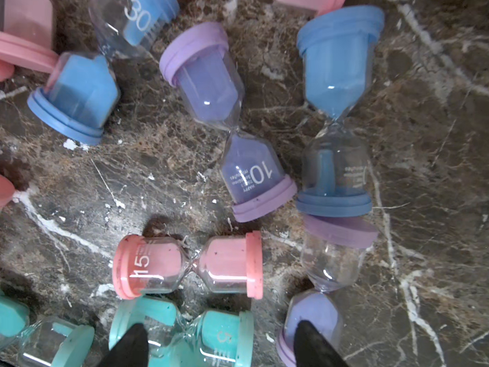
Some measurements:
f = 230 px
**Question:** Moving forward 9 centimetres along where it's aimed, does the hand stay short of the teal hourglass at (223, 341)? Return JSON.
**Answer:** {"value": false}

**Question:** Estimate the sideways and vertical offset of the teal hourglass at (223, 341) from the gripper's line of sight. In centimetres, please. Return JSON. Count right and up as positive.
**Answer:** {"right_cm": 0.1, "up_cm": -6.8}

